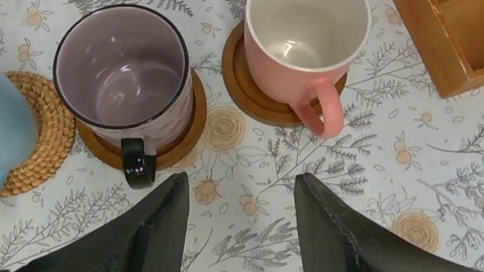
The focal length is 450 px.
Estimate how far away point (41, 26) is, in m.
0.40
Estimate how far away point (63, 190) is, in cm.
36.4
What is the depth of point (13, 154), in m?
0.33
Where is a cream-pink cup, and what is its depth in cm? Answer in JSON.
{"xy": [306, 12], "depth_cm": 34.8}
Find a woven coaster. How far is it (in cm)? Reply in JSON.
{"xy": [55, 122], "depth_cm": 37.2}
